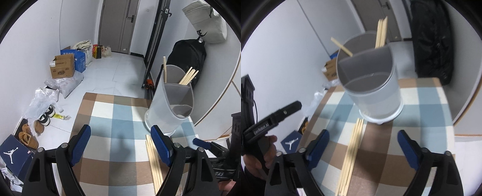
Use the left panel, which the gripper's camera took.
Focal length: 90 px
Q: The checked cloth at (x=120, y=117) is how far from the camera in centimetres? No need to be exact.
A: 28 cm.
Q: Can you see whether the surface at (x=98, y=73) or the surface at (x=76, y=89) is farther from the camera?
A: The surface at (x=98, y=73).
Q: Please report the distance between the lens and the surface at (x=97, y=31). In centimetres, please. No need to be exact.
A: 176 cm.
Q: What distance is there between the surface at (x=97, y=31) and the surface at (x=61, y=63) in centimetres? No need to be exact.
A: 171 cm.
